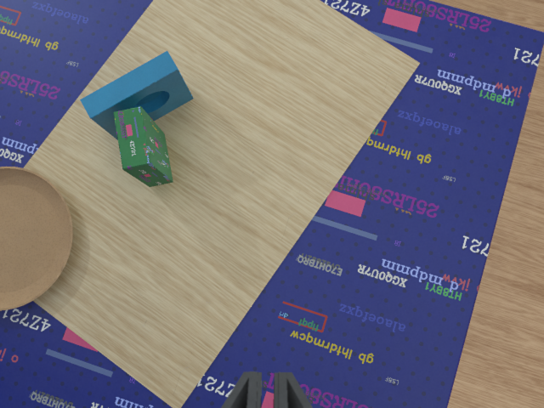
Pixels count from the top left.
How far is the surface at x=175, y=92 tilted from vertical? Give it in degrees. about 0°
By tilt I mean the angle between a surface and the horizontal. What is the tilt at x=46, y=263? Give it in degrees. about 1°
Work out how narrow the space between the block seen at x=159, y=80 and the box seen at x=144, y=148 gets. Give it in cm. about 1.0 cm
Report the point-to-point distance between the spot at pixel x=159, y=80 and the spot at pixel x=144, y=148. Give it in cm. about 6.6 cm
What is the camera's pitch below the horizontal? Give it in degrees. about 81°
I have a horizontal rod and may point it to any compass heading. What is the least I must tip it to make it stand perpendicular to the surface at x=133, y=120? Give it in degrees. about 90°
